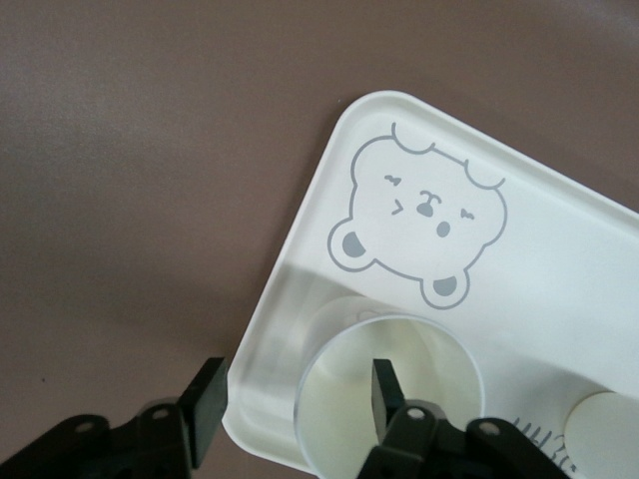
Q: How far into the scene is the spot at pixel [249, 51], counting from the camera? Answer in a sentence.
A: The distance between the lens and the spot at pixel [249, 51] is 215 millimetres.
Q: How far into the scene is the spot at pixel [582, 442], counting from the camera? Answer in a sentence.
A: The distance between the lens and the spot at pixel [582, 442] is 241 millimetres.
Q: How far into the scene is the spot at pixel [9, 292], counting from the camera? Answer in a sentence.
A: The distance between the lens and the spot at pixel [9, 292] is 209 millimetres.
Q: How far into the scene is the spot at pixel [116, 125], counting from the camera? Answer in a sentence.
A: The distance between the lens and the spot at pixel [116, 125] is 209 millimetres.
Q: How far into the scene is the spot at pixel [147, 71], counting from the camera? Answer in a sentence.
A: The distance between the lens and the spot at pixel [147, 71] is 209 millimetres.
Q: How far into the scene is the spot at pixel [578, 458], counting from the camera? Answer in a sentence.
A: The distance between the lens and the spot at pixel [578, 458] is 244 millimetres.
